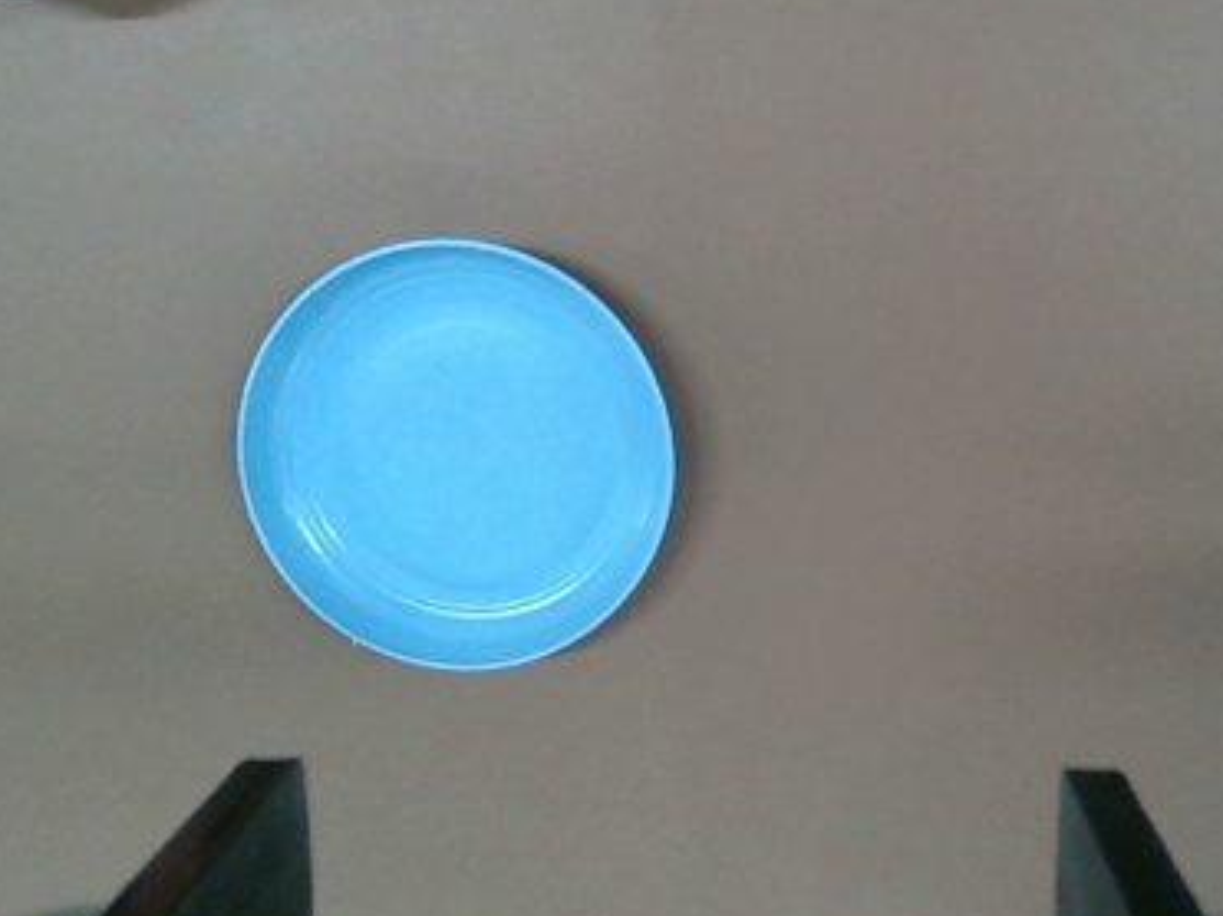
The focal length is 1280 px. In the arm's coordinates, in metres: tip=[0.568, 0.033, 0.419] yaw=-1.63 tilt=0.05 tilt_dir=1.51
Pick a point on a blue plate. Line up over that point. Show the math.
Blue plate: at (453, 426)
Where the gripper would land: (797, 359)
Offset right in the picture ≈ -0.158 m
Offset up in the picture ≈ -0.031 m
Picture right, in the arm's axes = (cos(yaw), sin(yaw)) = (cos(-1.63), sin(-1.63)) = (-0.059, -0.998)
Picture up, in the arm's axes = (-sin(yaw), cos(yaw)) = (0.998, -0.059)
Move = offset right * picture right + offset up * picture up = -0.158 * (-0.059, -0.998) + (-0.031) * (0.998, -0.059) = (-0.022, 0.160) m
Target = tip + move = (0.568, 0.033) + (-0.022, 0.160) = (0.546, 0.193) m
Distance to move = sqrt((-0.022)^2 + 0.160^2) = 0.162 m
Lined up to begin with (within 0.02 m)? 0.162 >= 0.02, so no
